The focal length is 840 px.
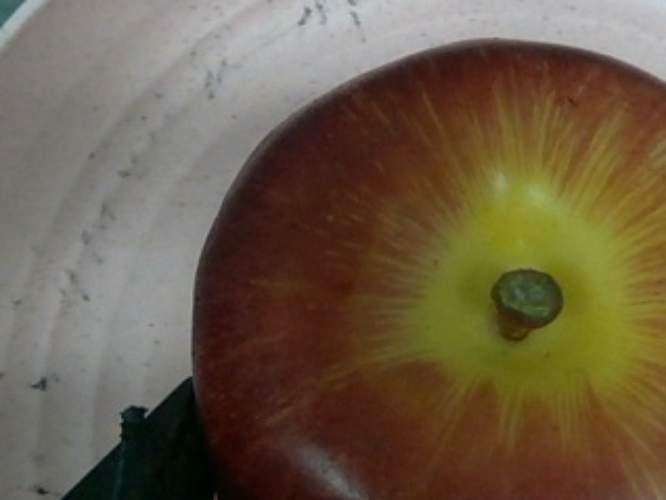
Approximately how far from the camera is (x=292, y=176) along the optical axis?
8.9cm

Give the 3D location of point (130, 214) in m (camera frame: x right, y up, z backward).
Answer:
(-0.036, 0.006, -0.152)

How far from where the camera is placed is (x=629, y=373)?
79mm

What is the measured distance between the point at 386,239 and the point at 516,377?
1.9 cm

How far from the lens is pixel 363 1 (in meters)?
0.159

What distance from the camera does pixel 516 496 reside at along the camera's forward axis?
7.5cm

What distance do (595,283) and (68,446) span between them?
9.9 centimetres

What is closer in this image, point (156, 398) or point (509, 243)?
point (509, 243)

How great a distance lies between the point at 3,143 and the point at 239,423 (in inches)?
3.20

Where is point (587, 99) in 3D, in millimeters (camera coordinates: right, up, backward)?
(27, 16, -88)

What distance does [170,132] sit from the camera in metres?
0.155

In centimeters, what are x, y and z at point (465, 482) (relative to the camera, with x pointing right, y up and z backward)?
(1.2, -2.1, -7.6)

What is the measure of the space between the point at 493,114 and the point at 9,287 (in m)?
0.093

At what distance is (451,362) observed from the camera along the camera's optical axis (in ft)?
0.264

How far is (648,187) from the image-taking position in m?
0.084

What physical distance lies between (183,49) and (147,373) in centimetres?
5.8

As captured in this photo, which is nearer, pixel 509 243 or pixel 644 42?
pixel 509 243

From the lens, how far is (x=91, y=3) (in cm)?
14.4

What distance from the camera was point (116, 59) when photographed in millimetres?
150

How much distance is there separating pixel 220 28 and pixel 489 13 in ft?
0.170
